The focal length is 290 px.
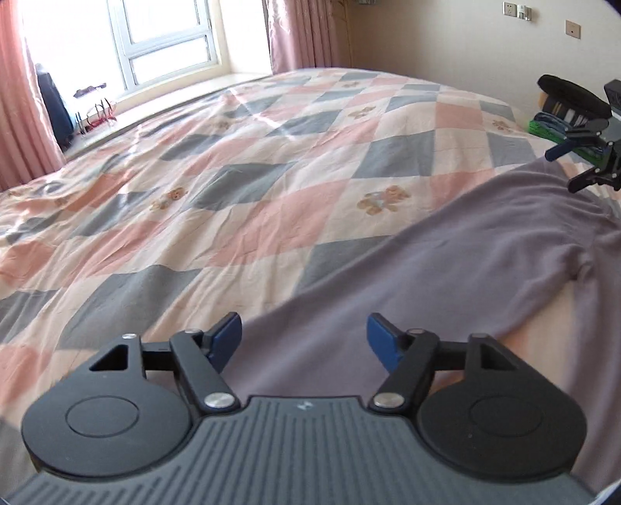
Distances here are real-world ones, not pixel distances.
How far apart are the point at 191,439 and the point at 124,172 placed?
2.312 feet

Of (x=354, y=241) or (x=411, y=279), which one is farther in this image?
(x=354, y=241)

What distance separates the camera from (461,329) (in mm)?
212

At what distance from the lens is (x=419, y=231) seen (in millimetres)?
332

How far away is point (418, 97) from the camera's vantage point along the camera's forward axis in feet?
2.040

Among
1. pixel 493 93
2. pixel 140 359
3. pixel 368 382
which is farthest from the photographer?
pixel 493 93

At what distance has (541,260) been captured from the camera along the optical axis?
0.790ft

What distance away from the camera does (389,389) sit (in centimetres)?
6.4

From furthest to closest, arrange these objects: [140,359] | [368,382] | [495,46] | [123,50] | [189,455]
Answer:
[123,50]
[495,46]
[368,382]
[140,359]
[189,455]

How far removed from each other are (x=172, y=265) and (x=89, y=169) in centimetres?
59.6

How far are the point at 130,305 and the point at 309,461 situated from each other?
12.16 inches

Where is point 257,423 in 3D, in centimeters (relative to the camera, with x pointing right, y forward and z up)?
(-1.0, 5.2, -3.7)

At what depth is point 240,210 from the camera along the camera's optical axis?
1.359 ft

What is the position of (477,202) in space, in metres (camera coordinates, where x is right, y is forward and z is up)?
(0.246, 0.355, 0.061)

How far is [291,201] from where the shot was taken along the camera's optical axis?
407 millimetres

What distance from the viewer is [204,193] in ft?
1.479

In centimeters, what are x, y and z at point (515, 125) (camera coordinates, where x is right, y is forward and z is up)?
(58.0, 58.4, 33.0)

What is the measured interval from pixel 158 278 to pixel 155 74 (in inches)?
97.57

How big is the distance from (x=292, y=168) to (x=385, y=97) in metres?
0.414

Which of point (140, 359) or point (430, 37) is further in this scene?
point (430, 37)

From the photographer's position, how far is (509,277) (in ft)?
0.780

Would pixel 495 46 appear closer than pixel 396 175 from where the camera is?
No

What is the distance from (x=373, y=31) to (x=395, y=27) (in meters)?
0.203
